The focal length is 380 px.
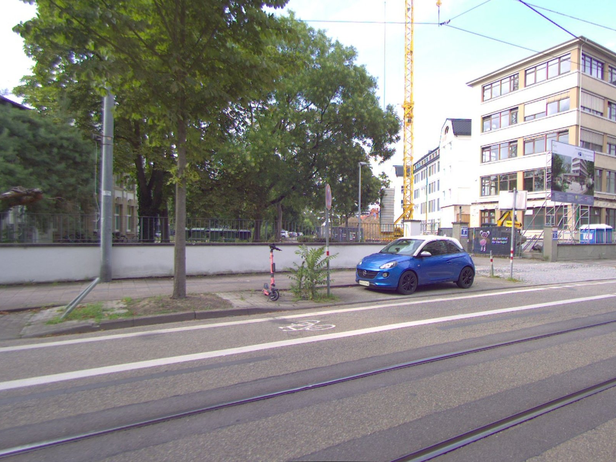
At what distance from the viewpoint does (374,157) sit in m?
24.5

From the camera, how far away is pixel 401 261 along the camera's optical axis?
9.68m

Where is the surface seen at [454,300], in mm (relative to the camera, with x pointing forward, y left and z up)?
(8352, -3307, -1504)

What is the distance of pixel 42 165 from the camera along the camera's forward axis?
1476 centimetres

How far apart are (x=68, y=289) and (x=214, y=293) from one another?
352 cm

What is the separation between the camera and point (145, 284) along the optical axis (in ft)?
32.7

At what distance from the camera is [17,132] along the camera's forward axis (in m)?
14.7

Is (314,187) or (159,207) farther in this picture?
(314,187)

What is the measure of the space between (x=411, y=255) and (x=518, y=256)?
49.4 feet

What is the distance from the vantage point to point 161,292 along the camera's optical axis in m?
8.19

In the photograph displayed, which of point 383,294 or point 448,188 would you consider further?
point 448,188

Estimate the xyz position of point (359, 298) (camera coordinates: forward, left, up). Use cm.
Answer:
(882, -121, -153)

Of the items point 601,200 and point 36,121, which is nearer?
point 36,121

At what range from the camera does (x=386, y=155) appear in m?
23.6

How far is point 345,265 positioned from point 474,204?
40482 mm

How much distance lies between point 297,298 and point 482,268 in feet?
31.5

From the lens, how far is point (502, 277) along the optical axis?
12.3 meters

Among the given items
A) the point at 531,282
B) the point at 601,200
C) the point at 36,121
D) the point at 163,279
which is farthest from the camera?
the point at 601,200

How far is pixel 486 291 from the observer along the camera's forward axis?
9.66 m

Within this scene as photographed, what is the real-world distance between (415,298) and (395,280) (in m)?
1.05

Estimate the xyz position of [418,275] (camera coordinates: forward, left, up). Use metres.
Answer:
(9.91, -2.95, -1.13)

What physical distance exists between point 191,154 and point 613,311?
9.04 meters

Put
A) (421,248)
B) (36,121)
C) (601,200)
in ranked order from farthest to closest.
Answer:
(601,200) > (36,121) > (421,248)
